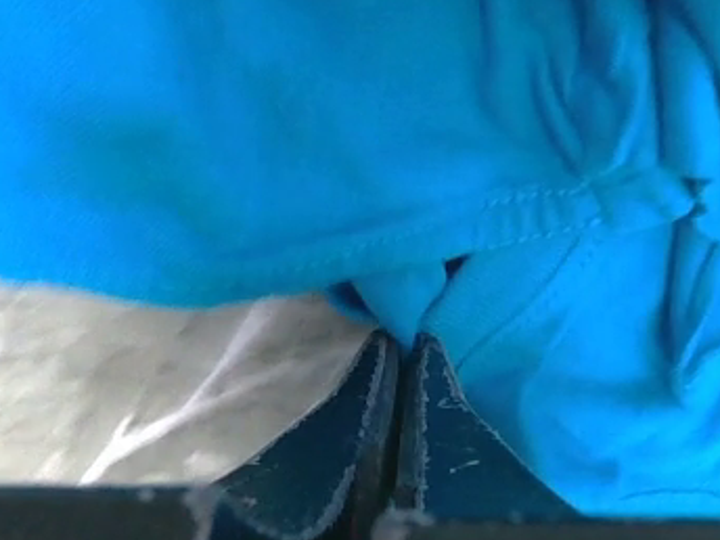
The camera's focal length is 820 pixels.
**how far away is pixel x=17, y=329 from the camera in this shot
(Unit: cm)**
Somewhere near 13.5 centimetres.

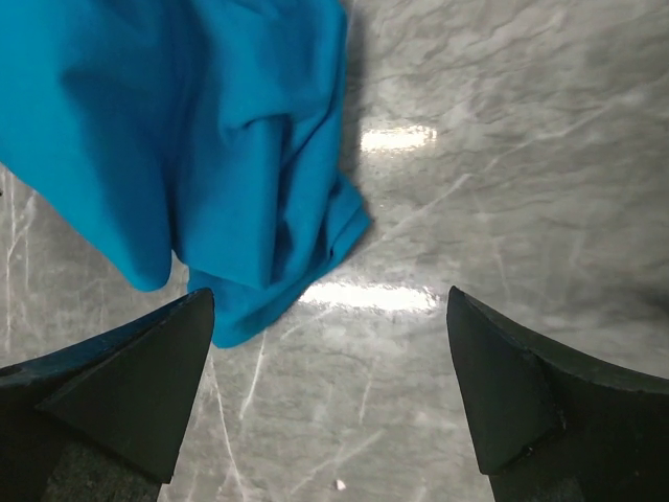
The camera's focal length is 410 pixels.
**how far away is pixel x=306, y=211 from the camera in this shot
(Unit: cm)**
Somewhere near 21.2 centimetres.

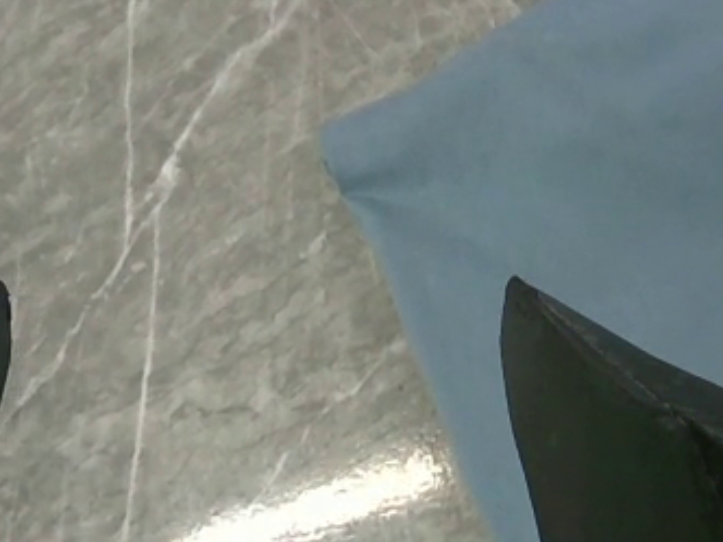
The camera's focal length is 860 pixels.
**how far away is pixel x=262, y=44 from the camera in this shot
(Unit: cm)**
Somewhere near 46.4 centimetres.

